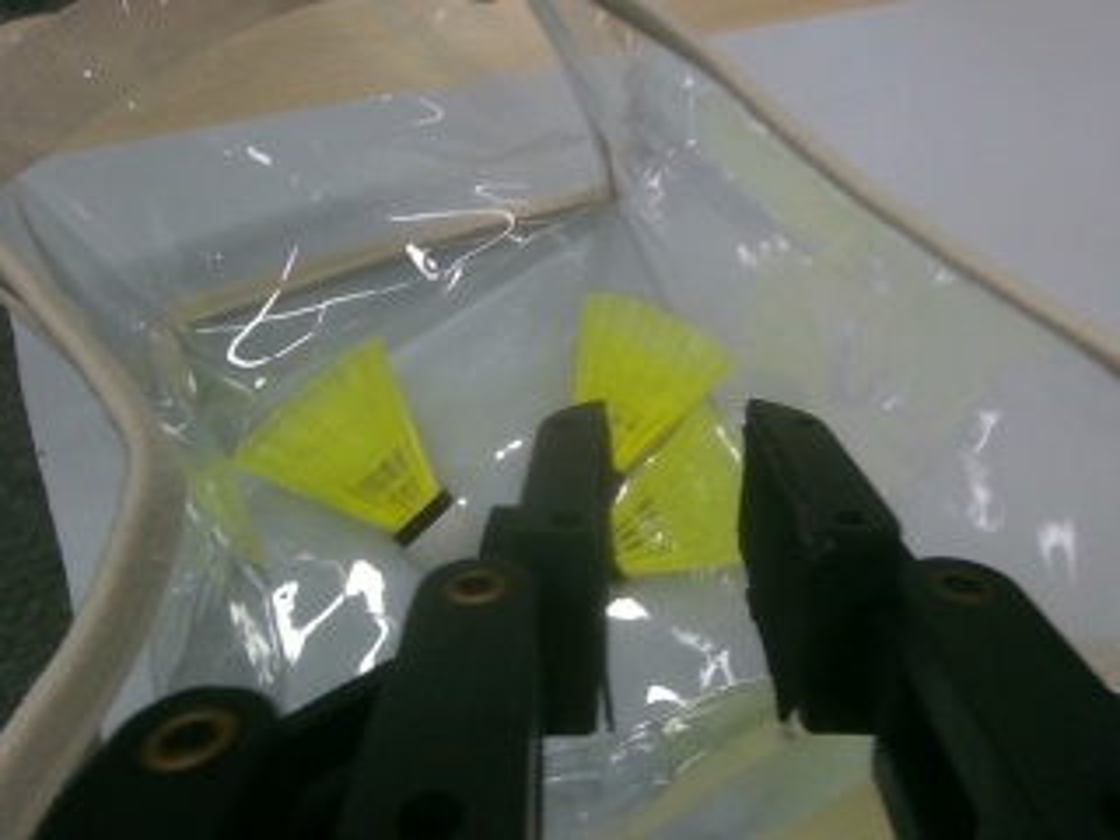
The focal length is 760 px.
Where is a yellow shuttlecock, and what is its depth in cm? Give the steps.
Location: (649, 369)
Edge pixels: (582, 321), (678, 418)
Span in the image = sqrt((678 - 582)**2 + (418 - 321)**2) = 136 px
Real span ~ 5.3 cm
Distance from the camera = focal length * real span / span in the image = 760 * 5.3 / 136 = 29.6 cm
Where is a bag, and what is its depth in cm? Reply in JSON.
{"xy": [351, 218], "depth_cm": 32.0}
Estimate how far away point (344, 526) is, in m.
0.28
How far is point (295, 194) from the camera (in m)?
0.32
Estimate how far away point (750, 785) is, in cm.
27.6
